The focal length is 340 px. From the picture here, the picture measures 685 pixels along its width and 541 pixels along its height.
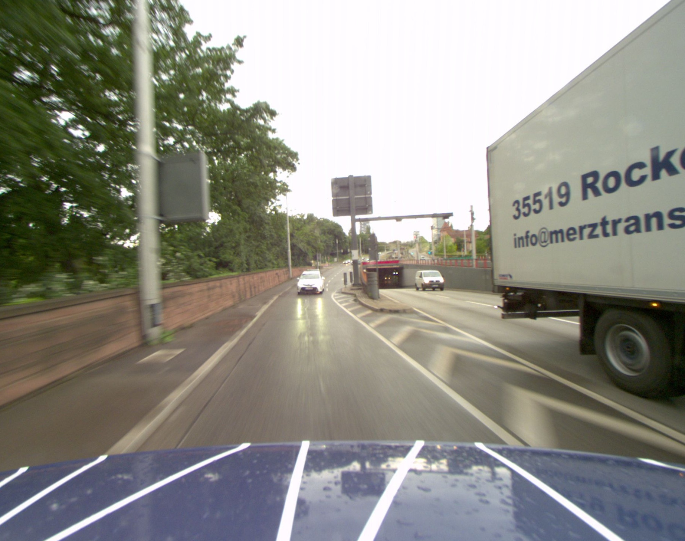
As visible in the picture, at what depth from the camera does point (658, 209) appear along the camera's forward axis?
3.72 meters

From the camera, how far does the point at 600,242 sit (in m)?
4.51

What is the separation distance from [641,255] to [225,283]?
12812mm

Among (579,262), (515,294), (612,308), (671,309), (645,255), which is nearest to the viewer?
(671,309)

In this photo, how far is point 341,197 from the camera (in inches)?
1025

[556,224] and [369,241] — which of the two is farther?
[369,241]

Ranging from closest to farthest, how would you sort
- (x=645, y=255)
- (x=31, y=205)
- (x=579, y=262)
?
(x=645, y=255) → (x=579, y=262) → (x=31, y=205)

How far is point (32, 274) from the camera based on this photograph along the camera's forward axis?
43.3ft

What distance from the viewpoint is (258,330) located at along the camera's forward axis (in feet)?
31.7

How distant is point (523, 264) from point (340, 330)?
189 inches

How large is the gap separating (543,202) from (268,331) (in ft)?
23.5

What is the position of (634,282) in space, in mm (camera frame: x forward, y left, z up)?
(4077, -3137, -139)

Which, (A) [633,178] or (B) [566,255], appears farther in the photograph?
(B) [566,255]

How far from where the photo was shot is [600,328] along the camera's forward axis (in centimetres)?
474

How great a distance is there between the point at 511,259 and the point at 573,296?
1711 millimetres

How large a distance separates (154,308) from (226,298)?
7064 millimetres

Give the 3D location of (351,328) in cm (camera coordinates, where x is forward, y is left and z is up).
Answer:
(962, -18, -165)

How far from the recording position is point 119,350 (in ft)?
18.6

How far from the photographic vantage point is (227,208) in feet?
89.4

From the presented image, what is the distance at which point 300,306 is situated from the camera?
53.4ft

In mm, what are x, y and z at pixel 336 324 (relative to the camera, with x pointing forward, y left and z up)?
(10437, 268, -1682)

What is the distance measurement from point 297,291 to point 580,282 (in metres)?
21.9

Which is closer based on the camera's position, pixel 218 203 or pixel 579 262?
pixel 579 262
